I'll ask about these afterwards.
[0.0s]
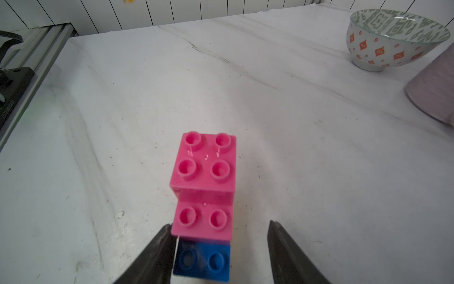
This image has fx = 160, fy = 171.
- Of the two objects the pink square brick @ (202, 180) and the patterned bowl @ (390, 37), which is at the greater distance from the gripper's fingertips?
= patterned bowl
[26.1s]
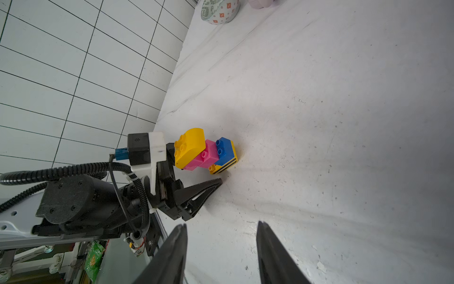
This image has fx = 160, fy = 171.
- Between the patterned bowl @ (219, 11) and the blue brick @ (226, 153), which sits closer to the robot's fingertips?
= blue brick
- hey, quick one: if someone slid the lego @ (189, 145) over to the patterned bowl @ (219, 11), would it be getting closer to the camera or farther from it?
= farther
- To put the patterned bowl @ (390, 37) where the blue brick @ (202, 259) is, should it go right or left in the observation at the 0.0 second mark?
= left
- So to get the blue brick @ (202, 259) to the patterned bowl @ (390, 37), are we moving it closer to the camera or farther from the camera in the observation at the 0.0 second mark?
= farther
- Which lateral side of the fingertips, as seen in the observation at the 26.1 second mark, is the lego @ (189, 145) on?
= left
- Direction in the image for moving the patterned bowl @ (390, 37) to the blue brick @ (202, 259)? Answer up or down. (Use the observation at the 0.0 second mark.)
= down
